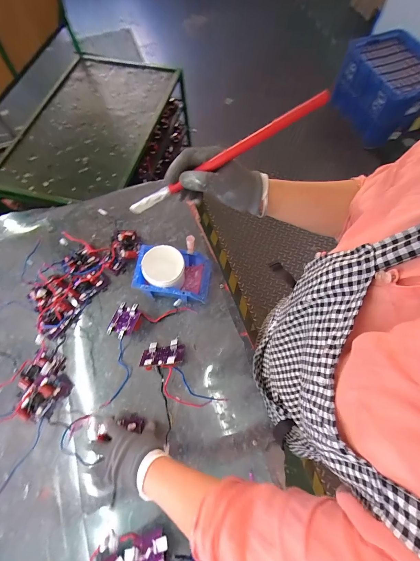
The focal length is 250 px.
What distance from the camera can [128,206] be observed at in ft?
2.657

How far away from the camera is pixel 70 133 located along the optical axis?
42.63 inches

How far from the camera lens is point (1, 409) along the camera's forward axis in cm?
59.5

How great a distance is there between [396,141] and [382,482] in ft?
7.290

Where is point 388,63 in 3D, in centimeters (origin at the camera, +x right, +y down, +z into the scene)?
(106.7, -129.3, 152.2)

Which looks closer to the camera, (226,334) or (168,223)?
(226,334)

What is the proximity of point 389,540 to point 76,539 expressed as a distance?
1.966ft

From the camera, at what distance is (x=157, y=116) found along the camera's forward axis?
3.688ft

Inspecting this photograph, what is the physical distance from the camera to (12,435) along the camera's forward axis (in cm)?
56.7

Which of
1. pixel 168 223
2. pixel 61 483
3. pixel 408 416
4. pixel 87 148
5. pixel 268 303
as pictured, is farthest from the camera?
pixel 268 303

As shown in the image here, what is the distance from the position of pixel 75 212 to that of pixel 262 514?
0.833m

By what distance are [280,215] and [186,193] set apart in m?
0.149

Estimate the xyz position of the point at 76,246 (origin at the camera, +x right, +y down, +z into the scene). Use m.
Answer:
(-0.378, -0.096, 0.722)

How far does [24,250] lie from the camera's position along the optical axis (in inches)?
29.26

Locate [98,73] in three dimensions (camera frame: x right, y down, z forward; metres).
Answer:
(-0.536, -0.998, 1.226)

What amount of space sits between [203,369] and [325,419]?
0.415 meters

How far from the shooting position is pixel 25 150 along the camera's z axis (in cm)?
100.5

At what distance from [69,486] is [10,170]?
1093 millimetres

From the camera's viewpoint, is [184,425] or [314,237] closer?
[314,237]

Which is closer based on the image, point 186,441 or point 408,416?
point 408,416

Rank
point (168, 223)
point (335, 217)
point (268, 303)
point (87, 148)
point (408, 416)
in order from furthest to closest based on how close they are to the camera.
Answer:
point (268, 303) > point (87, 148) > point (168, 223) > point (335, 217) > point (408, 416)

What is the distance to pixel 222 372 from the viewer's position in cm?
60.5

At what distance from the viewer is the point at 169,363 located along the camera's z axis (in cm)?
54.7
